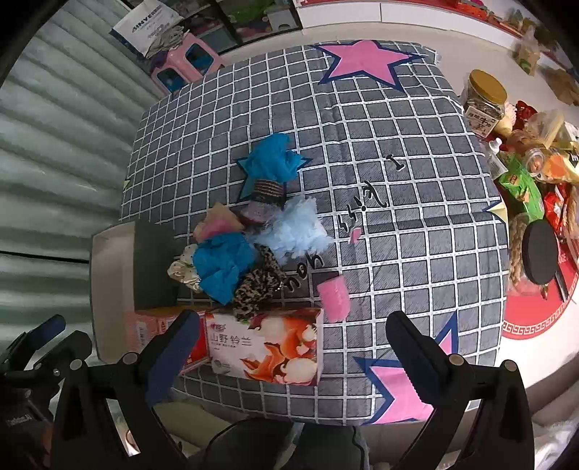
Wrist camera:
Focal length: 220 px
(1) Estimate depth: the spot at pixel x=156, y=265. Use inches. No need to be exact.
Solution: Around 13 in.
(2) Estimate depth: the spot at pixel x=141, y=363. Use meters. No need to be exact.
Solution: That's 0.06 m.
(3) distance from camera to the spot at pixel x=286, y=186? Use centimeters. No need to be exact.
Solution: Looks like 33 cm.
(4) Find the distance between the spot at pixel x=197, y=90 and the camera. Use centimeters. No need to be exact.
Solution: It's 42 cm away.
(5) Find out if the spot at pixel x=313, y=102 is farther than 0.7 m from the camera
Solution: No
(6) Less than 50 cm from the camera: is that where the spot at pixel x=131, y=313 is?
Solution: Yes
